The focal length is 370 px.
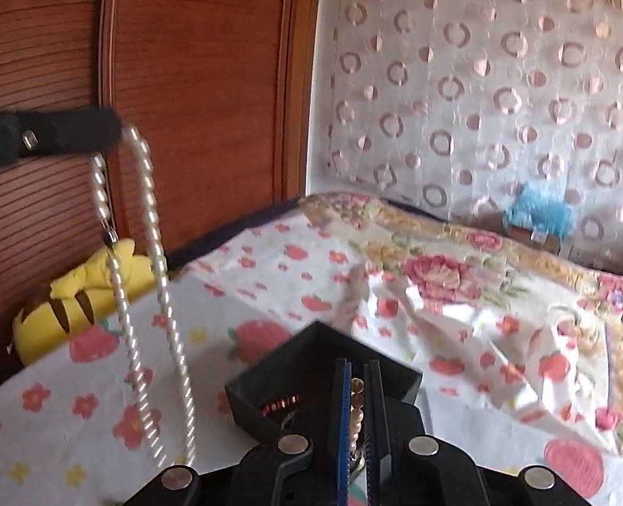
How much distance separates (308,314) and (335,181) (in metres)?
1.697

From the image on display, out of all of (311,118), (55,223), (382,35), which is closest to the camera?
(55,223)

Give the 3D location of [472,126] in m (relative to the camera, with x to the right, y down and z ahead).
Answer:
(0.850, -0.702, 1.796)

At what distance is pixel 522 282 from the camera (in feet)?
3.461

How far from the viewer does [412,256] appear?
1.211 meters

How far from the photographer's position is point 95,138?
0.123 m

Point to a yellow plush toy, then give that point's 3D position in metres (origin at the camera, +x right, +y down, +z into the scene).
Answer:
[76, 302], at (-0.468, 0.087, 0.624)

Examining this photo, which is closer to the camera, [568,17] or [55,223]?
[55,223]

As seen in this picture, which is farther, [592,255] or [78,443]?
[592,255]

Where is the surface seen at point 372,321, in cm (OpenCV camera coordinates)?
(14.5, 16.4, 87.1)

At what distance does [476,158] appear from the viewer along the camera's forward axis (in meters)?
1.851

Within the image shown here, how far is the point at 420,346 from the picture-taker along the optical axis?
0.807 metres

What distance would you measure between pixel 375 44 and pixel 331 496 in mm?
2276

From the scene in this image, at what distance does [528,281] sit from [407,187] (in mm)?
1208

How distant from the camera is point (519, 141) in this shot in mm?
1684

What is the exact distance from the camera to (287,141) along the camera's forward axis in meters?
1.423

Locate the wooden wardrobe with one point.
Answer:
(58, 55)

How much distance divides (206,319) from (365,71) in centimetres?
199.4

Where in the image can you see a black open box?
(323,387)

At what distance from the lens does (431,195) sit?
2.088 m
